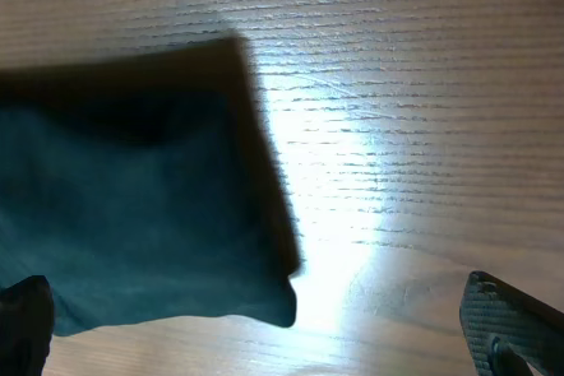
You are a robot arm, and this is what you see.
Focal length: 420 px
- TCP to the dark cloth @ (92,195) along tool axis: 3 inches
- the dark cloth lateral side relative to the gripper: left
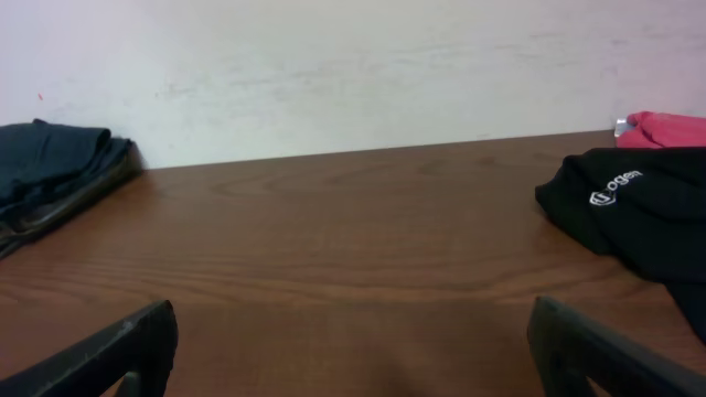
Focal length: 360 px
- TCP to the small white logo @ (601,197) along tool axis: 9 inches
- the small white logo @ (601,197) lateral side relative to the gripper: right
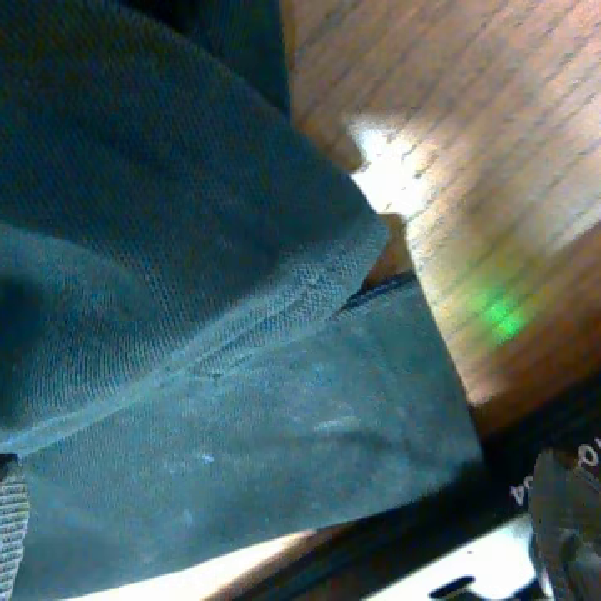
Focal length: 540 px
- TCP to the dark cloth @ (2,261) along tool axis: 1 inch
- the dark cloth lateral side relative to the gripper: left
